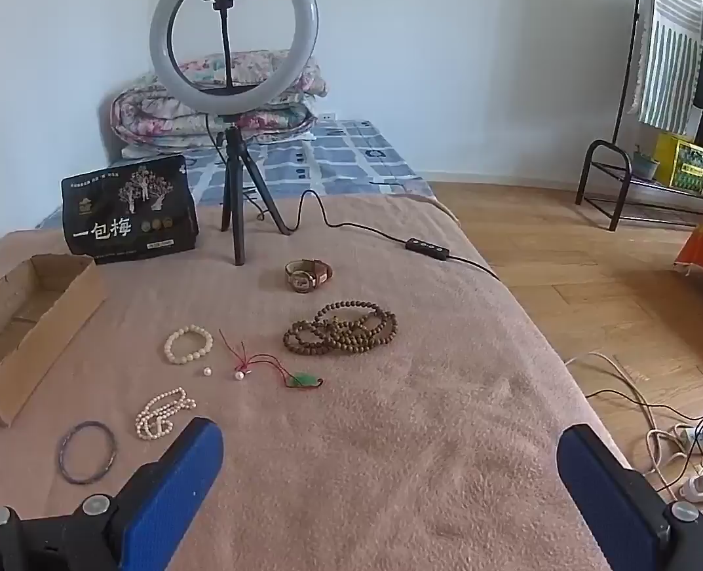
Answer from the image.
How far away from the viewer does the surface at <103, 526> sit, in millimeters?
60 mm
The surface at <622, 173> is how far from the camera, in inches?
62.8 in
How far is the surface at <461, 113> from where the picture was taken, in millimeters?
1785 mm
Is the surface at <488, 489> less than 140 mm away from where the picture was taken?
No
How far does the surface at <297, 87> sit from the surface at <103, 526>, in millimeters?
1326 mm
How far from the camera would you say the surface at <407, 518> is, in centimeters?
26.9 cm
